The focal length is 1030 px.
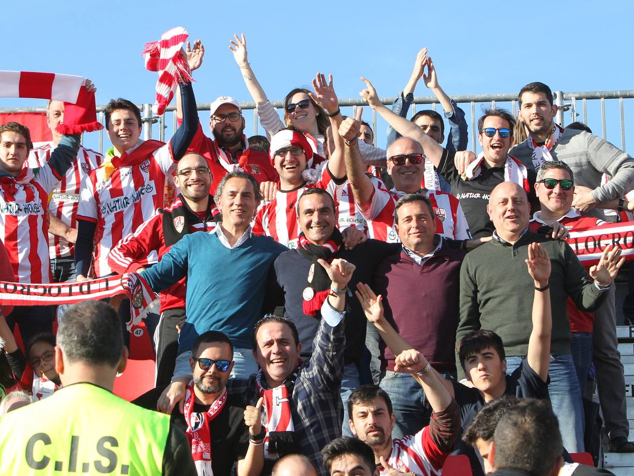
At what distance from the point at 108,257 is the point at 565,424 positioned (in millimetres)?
3887

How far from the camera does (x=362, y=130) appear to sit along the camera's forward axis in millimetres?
9787

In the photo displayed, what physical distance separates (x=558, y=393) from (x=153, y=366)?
307 centimetres

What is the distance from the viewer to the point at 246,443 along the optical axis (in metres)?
5.97

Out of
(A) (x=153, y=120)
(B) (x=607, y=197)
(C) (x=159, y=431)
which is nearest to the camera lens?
(C) (x=159, y=431)

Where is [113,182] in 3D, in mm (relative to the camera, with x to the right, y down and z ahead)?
(-1786, -485, 9051)

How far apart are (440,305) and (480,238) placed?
113 cm

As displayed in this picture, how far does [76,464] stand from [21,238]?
18.5ft

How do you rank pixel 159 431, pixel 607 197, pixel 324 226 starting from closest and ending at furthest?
pixel 159 431, pixel 324 226, pixel 607 197

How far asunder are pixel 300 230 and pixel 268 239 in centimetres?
40

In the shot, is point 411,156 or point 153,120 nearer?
point 411,156

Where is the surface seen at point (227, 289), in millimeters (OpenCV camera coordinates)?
(-603, 343, 6948)

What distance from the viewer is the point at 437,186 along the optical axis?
28.6 feet

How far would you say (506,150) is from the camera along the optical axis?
846cm

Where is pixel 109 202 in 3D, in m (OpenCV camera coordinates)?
(-1.81, -0.31, 8.96)

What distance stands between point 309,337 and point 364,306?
1.86 ft

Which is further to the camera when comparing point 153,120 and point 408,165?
point 153,120

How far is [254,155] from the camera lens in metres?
9.14

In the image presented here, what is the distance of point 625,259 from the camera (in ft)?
26.7

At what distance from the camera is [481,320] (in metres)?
6.74

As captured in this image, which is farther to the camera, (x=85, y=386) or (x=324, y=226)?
(x=324, y=226)

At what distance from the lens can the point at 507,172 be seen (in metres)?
8.36

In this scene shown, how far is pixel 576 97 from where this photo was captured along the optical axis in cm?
1255
